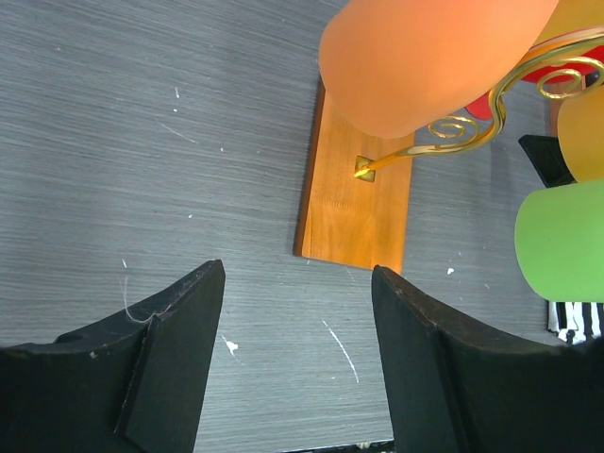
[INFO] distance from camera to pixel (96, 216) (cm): 31.3
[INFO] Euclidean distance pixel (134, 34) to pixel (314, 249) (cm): 26.4
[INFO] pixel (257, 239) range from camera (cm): 36.6
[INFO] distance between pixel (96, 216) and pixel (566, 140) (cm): 38.5
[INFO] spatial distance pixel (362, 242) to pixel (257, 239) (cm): 11.1
